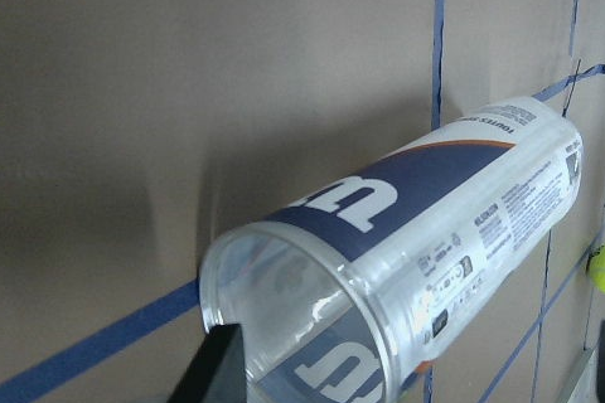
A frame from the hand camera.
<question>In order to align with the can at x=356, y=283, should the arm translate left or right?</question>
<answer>Left</answer>
